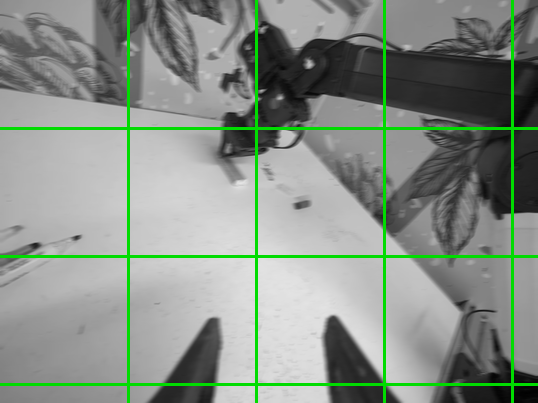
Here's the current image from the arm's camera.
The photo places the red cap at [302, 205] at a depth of 53 cm.
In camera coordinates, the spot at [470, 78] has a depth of 22 cm.
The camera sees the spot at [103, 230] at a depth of 30 cm.
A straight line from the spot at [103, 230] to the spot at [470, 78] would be 45 cm long.
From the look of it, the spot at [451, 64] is 23 cm from the camera.
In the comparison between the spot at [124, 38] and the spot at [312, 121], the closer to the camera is the spot at [124, 38].
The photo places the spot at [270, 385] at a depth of 26 cm.
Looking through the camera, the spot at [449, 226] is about 59 cm away.
